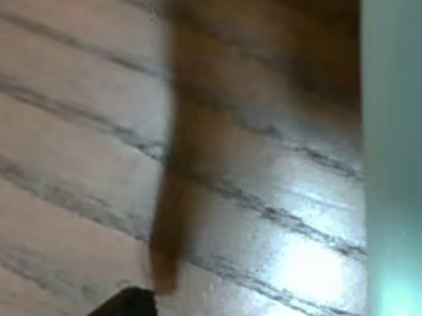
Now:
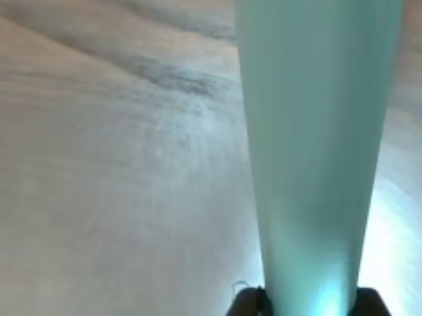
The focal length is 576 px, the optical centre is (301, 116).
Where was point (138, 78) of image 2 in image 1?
[15, 276]
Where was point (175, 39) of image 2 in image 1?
[83, 235]
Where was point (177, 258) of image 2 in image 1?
out of view
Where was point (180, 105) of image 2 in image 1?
out of view
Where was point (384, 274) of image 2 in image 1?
out of view
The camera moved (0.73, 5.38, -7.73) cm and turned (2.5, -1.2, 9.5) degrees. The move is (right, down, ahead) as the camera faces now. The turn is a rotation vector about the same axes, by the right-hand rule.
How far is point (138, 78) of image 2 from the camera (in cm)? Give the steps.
Same point in image 1: (15, 276)
Lens distortion: small
Corrected for the turn = (15, 276) rotated by (-2.5, 1.2, -9.5) degrees = (58, 346)
Parallax in y = 346 − 78 = 268 px
Pixels from centre = 346 − 116 = 230 px
Depth = (focal length × move down − pixels from centre × move ahead) / parallax = (576 × 5.38 − 230 × (-7.73)) / 268 = (3098.88 − (-1777.9)) / 268 = 4876.78 / 268 = 18.2 cm
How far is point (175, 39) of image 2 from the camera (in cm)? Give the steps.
Same point in image 1: (83, 235)
Lens distortion: small
Corrected for the turn = (83, 235) rotated by (-2.5, 1.2, -9.5) degrees = (119, 294)
Parallax in y = 294 − 39 = 255 px
Pixels from centre = 294 − 116 = 178 px
Depth = (focal length × move down − pixels from centre × move ahead) / parallax = (576 × 5.38 − 178 × (-7.73)) / 255 = (3098.88 − (-1375.94)) / 255 = 4474.82 / 255 = 17.5 cm
